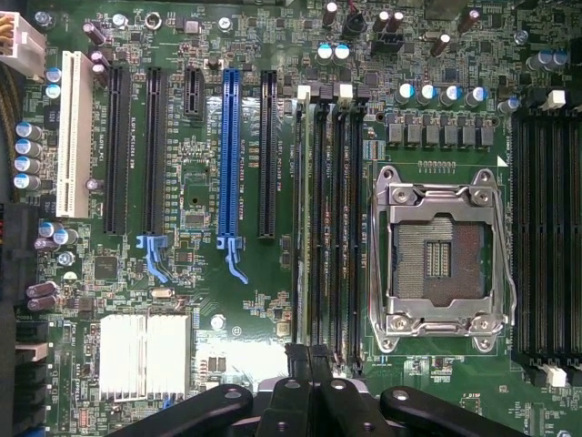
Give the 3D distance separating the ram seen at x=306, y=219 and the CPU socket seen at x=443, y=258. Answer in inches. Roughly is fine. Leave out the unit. 3
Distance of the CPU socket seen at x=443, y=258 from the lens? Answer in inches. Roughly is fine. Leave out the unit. 8
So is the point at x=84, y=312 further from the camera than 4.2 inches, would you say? yes
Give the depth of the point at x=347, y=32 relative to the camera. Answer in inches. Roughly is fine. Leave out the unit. 8
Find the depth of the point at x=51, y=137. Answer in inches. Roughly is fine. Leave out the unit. 8
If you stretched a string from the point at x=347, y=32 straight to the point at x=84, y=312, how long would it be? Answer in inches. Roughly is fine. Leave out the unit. 8
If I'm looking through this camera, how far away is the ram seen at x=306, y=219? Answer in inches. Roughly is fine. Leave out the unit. 8
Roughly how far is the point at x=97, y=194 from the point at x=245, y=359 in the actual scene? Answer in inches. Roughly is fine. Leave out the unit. 5
